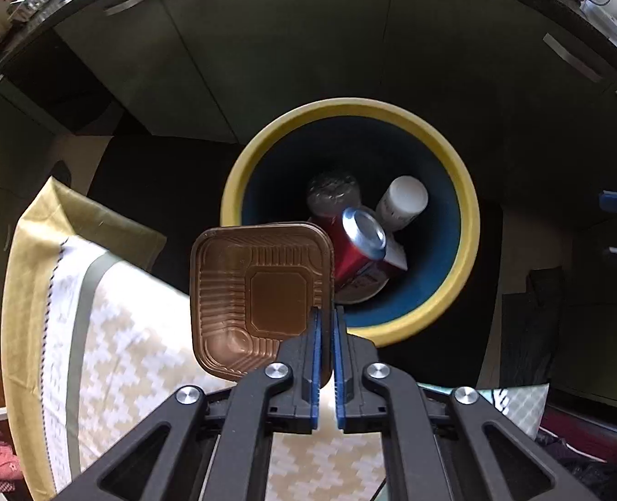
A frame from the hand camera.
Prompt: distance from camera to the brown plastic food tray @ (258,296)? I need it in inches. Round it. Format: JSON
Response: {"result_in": 5}

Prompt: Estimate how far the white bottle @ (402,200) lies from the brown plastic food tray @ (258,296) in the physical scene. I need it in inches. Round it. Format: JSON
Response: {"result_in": 8}

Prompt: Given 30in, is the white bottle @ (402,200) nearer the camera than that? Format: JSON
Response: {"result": true}

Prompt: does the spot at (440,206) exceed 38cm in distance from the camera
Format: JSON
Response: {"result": false}

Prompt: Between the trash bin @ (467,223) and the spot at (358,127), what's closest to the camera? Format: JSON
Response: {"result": "trash bin @ (467,223)"}

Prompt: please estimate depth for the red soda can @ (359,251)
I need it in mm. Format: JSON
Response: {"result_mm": 266}

